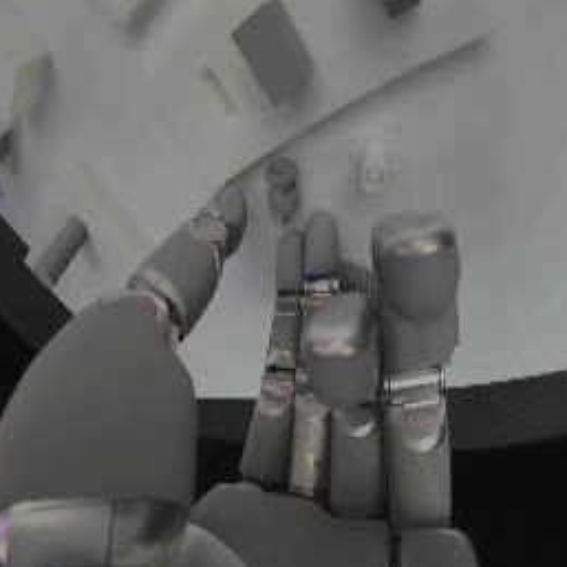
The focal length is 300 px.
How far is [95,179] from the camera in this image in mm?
149

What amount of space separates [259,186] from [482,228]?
0.333ft

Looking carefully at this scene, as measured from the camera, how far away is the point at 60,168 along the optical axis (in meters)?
0.152

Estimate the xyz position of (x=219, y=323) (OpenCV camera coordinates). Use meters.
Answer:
(-0.046, 0.023, 0.211)

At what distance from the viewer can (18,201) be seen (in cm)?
18.1

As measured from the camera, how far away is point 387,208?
128 mm

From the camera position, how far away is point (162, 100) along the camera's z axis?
110mm

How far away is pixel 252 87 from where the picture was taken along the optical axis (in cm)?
10.1

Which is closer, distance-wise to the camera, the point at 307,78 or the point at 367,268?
the point at 307,78

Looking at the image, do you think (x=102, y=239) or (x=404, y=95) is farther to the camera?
(x=102, y=239)

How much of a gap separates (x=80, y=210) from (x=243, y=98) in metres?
0.121

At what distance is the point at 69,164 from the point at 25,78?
0.056 m

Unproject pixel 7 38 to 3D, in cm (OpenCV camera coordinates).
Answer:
(-12.5, -10.1, 8.6)

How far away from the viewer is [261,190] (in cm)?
13.7

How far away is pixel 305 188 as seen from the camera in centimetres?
13.2

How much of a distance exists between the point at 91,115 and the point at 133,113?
2.8 centimetres

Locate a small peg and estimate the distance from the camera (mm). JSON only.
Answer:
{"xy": [283, 184], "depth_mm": 115}
